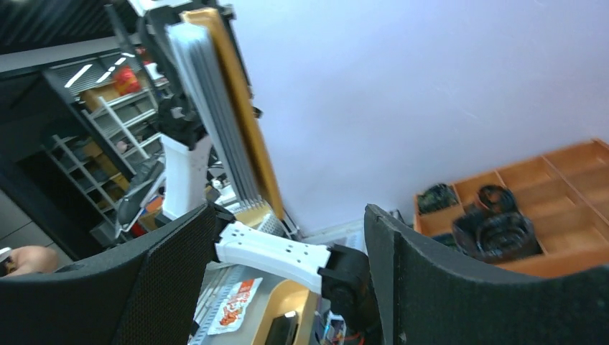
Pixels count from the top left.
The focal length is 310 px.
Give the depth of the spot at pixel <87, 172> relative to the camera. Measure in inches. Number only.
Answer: 157
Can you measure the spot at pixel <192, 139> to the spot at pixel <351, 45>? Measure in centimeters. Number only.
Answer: 38
